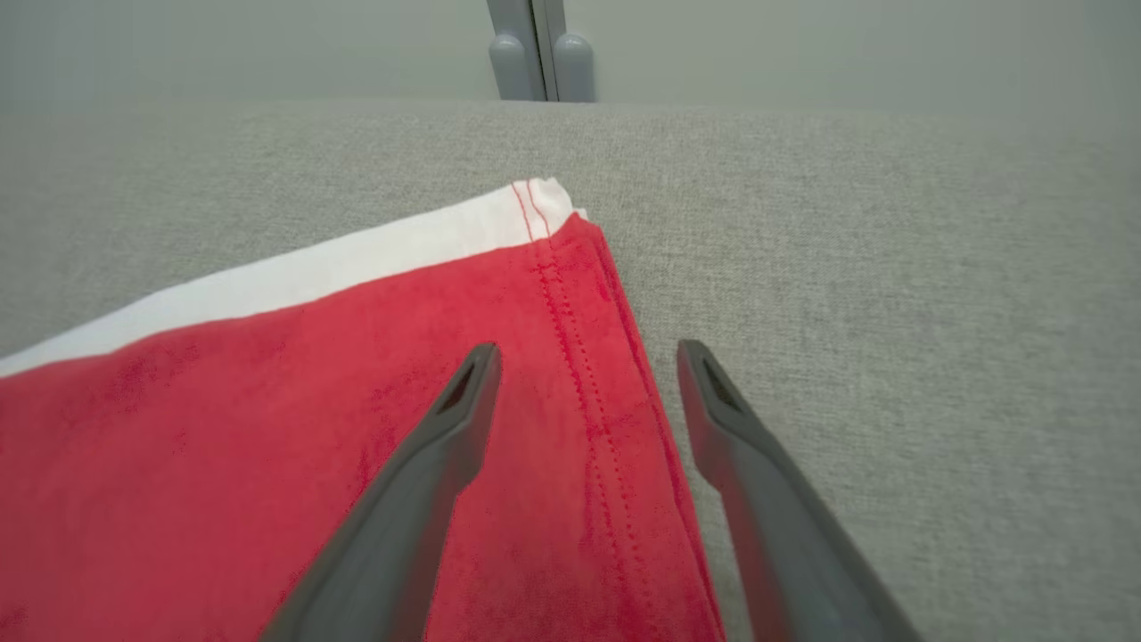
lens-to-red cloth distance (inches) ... 4.8
